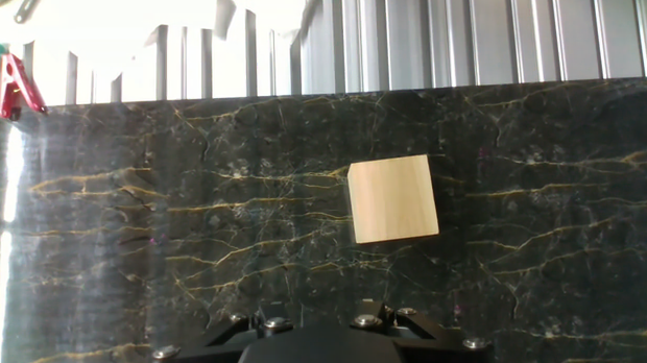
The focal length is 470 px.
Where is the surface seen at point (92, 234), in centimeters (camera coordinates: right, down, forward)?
(-19.5, 4.5, 40.3)

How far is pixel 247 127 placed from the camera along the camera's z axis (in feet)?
1.364

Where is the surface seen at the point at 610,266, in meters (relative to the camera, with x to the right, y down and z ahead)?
(0.245, 0.072, 0.400)

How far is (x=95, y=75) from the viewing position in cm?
42.2

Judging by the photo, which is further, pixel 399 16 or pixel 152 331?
pixel 399 16

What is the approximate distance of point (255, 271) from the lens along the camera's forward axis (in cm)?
39.9

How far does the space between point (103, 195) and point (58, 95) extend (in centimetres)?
9.9

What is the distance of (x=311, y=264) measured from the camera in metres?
0.400

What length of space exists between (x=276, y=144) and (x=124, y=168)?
0.132m

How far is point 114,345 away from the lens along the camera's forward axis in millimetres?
391

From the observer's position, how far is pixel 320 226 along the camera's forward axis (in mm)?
404

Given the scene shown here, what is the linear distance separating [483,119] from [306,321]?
0.766ft

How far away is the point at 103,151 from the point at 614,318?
0.456 meters

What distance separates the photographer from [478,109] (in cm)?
41.8

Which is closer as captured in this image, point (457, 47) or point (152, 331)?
point (152, 331)

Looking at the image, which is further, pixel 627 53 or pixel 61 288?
pixel 627 53

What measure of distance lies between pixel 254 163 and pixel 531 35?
0.277 meters

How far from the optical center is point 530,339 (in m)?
0.391

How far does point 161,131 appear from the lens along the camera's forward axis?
1.361ft

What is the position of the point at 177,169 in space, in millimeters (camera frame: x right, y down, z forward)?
(-126, -10, 410)

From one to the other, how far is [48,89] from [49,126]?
3.4 centimetres
